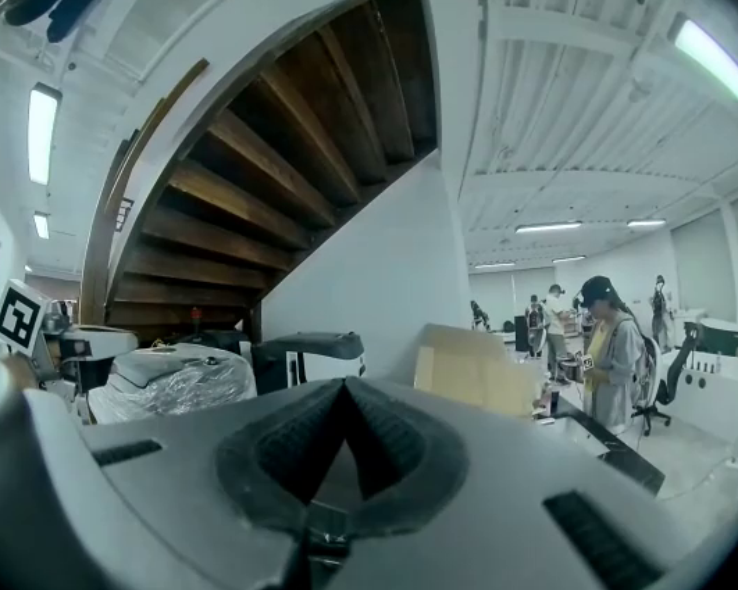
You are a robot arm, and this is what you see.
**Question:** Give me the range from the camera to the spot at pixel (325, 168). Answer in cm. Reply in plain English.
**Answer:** 108 cm, roughly.

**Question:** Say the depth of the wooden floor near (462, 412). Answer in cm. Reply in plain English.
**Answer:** This photo doesn't show any wooden floor.

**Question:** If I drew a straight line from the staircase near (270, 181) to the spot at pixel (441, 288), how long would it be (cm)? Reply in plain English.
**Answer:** 131 cm

